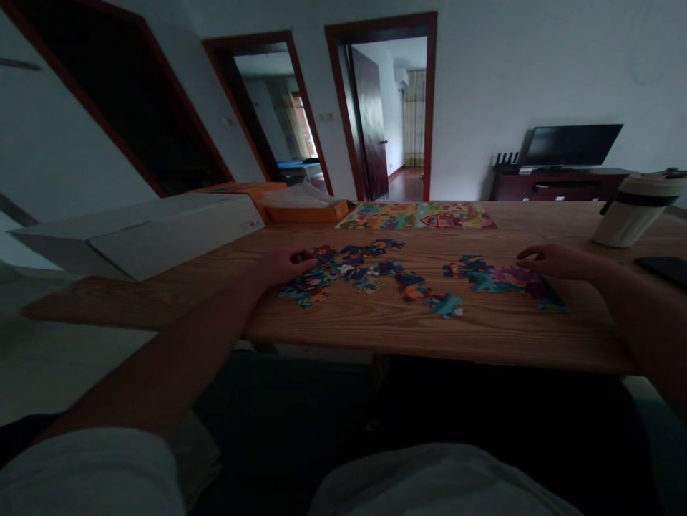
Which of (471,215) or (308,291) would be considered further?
(471,215)

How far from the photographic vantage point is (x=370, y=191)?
3.14 metres

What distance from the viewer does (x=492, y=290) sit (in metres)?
0.34

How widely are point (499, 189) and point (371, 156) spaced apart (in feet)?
5.61

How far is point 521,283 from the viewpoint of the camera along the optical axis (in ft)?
1.10

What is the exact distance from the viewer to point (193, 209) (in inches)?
24.29

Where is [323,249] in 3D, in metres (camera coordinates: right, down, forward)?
(-0.043, -0.027, 0.566)

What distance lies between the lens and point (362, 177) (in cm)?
286.2

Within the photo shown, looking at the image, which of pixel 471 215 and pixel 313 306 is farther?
pixel 471 215

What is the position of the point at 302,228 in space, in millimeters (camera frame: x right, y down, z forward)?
(-114, -118, 724)

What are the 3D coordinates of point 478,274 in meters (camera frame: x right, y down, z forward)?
(0.251, 0.041, 0.380)

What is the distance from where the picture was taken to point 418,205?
32.33 inches

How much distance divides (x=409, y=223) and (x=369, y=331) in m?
0.47

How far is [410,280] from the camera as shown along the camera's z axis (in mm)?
401

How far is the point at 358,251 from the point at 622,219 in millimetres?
571

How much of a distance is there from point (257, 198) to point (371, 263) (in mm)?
485

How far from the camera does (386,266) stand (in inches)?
18.04

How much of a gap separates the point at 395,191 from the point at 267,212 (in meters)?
5.12

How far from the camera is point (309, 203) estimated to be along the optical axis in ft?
2.32

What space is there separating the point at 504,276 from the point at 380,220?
0.44 metres
